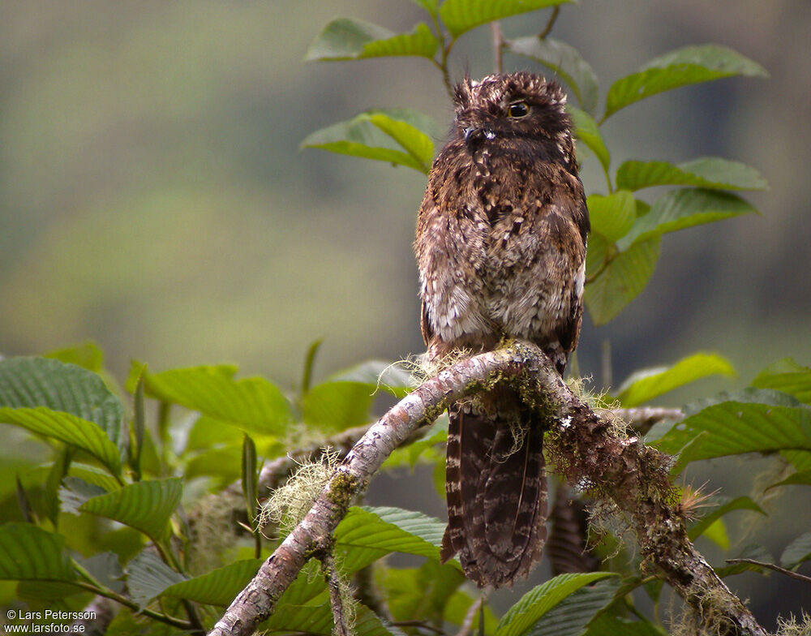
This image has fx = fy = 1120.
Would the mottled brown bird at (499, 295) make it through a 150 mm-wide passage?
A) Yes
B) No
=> A)
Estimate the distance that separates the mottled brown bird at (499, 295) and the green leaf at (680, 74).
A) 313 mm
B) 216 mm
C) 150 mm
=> B)
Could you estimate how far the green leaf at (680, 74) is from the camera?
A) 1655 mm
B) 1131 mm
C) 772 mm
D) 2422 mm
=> C)
